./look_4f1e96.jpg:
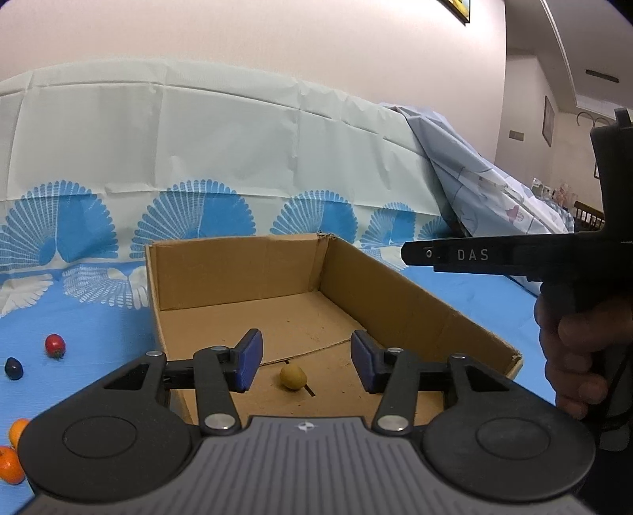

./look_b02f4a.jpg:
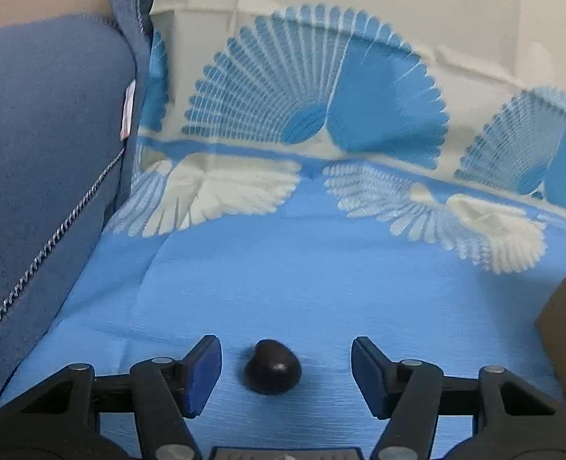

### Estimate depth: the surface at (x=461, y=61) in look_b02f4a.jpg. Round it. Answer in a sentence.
Its depth is about 36 cm.

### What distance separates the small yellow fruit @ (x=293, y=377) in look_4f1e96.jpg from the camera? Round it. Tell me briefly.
Approximately 30 cm.

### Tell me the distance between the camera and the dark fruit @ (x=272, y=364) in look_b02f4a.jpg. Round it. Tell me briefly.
Depth: 18 cm.

